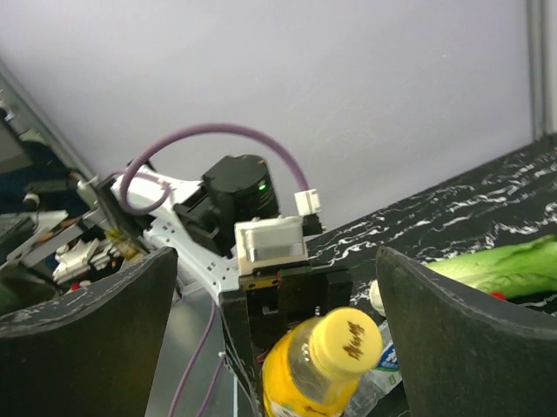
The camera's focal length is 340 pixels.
- Would a 3 inches slot accommodate the yellow cap widthwise? Format: JSON
- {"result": true}
